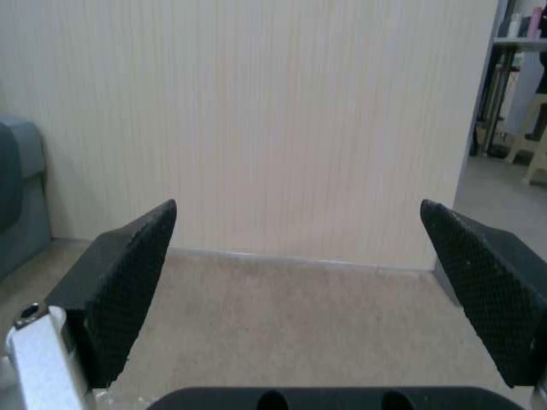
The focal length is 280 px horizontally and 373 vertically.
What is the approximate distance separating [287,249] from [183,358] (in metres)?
0.406

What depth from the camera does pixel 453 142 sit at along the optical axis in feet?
2.540

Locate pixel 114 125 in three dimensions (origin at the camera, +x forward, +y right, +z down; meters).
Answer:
(0.777, -0.449, -0.163)

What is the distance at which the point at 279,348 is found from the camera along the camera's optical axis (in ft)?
2.005

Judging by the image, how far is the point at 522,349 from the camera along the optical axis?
0.075 metres

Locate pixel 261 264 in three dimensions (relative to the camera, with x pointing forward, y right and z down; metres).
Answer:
(0.862, -0.040, 0.143)

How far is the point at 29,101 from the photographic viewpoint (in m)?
0.761

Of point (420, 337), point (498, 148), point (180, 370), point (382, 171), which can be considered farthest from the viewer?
point (498, 148)

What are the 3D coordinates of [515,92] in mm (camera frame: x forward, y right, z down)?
(3195, 2802, -959)

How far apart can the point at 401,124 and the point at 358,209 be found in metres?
0.216

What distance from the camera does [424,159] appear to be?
78.8 centimetres

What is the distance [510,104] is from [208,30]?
3.937 meters

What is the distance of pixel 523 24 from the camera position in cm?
242.2

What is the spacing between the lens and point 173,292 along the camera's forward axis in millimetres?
722

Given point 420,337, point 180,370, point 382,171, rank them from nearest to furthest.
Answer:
point 180,370 → point 420,337 → point 382,171

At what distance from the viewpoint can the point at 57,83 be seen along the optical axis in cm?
74.7

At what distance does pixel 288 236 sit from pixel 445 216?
2.511 ft

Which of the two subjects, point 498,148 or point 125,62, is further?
point 498,148

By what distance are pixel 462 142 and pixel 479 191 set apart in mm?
1094

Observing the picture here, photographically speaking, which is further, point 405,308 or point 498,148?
point 498,148

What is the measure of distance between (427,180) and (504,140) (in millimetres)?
2731

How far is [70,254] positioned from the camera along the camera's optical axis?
32.13 inches
